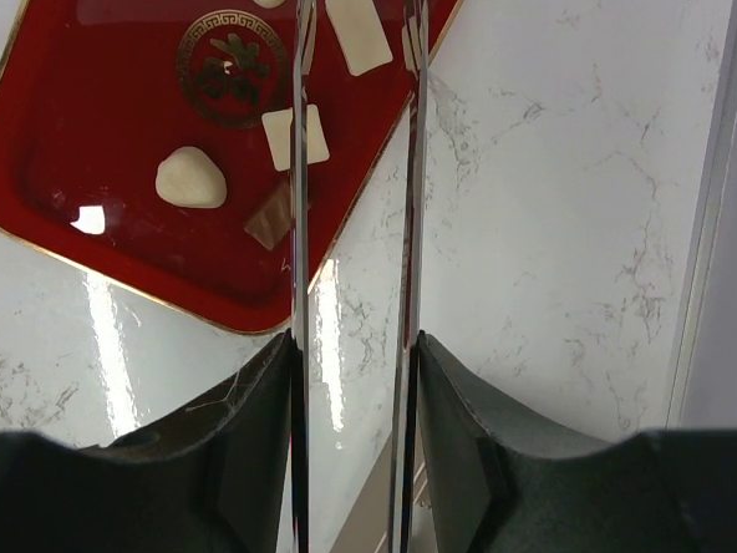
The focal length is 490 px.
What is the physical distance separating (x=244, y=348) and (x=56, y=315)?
0.101m

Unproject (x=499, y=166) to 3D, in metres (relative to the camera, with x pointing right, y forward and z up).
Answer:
(0.074, 0.275, 0.062)

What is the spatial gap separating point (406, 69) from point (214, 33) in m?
0.096

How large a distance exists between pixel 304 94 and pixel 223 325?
4.90 inches

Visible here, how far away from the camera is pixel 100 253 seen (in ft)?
0.802

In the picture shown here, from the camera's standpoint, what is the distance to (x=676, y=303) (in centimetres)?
31.8

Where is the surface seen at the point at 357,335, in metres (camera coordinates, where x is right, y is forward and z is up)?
(-0.006, 0.289, -0.035)

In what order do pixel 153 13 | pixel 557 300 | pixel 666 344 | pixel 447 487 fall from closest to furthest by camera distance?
pixel 447 487 < pixel 153 13 < pixel 557 300 < pixel 666 344

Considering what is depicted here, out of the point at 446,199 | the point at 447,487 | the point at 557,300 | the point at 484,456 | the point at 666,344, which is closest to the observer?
the point at 484,456

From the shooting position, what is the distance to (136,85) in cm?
23.4

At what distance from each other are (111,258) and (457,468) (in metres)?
0.222

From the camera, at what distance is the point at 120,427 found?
28.0 centimetres

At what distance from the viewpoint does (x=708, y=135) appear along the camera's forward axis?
29.1cm

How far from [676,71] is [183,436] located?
1.050ft

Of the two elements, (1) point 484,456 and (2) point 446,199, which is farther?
(2) point 446,199

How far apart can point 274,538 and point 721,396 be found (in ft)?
1.205

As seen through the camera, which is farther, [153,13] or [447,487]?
[153,13]

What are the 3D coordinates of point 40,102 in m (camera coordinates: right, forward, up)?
(-0.157, 0.228, 0.083)

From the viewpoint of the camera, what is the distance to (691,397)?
0.346 metres

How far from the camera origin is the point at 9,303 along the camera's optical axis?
0.827 feet

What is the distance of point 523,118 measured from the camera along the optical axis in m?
0.270

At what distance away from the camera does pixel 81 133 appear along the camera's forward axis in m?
0.236
